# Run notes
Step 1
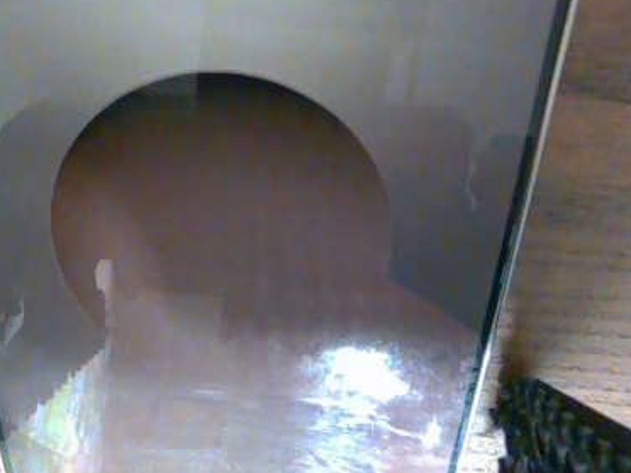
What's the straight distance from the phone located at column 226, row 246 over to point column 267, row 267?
0.7 cm
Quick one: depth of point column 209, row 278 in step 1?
8.4 cm
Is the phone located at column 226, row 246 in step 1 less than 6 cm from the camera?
No
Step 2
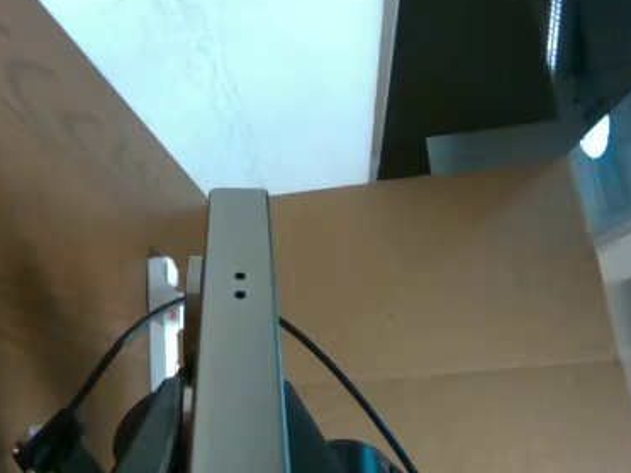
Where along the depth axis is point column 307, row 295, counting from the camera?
117.3 cm
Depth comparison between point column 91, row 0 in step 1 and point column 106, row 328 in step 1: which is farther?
Point column 106, row 328 in step 1
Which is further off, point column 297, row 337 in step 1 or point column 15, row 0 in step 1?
Point column 297, row 337 in step 1
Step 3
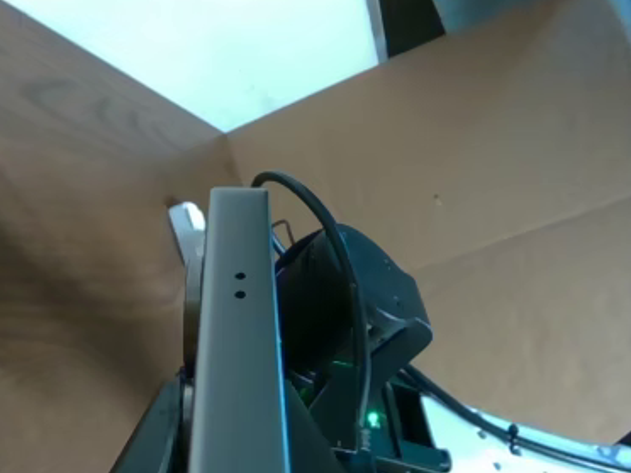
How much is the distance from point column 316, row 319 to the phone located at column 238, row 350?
15.2 cm
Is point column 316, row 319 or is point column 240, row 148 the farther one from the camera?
Point column 240, row 148
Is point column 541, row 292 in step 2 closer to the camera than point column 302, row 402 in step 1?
No
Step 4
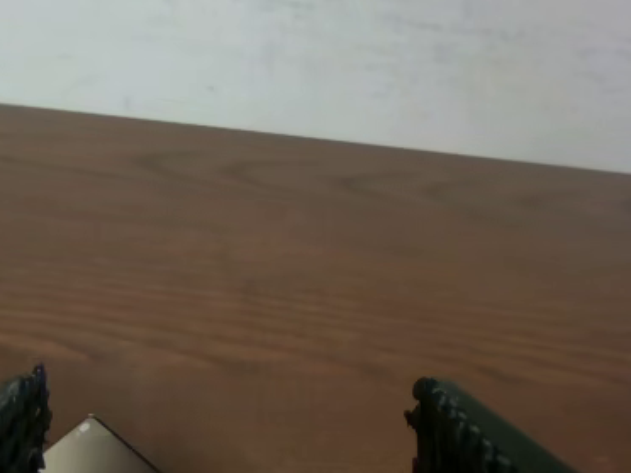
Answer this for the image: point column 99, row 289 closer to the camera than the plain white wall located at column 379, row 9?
Yes
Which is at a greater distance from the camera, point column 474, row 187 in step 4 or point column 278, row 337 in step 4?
Point column 474, row 187 in step 4
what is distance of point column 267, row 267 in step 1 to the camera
8.4 cm
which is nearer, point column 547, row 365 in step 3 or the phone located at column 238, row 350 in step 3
The phone located at column 238, row 350 in step 3
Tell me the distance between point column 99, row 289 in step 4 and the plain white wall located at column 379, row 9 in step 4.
40.5 cm
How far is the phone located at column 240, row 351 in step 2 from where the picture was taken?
8.6 cm
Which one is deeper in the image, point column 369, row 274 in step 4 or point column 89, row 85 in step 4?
Point column 89, row 85 in step 4
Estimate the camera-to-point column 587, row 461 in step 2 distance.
105.5 cm
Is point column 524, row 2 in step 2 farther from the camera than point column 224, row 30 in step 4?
Yes
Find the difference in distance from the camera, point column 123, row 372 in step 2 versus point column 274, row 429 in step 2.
58.3 cm
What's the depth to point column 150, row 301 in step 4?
35.2 cm
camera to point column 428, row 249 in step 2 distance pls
117.5 cm
